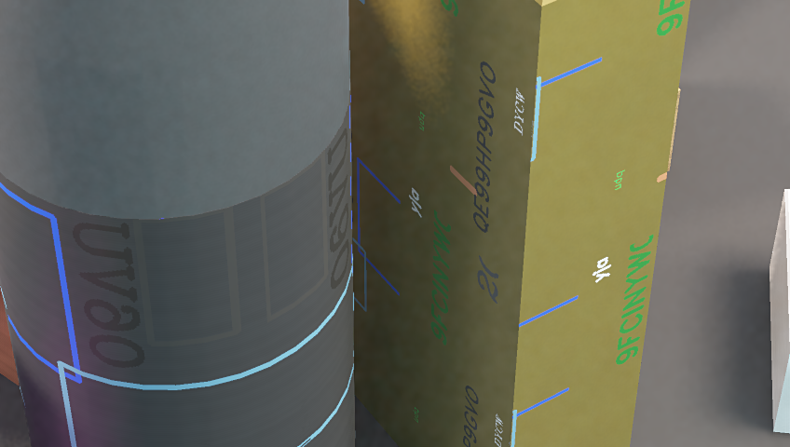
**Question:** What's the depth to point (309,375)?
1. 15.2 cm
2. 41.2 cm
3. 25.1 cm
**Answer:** 2

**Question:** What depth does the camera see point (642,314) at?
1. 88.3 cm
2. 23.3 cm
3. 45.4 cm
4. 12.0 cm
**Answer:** 3

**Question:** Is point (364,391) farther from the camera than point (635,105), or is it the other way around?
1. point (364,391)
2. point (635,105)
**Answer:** 1

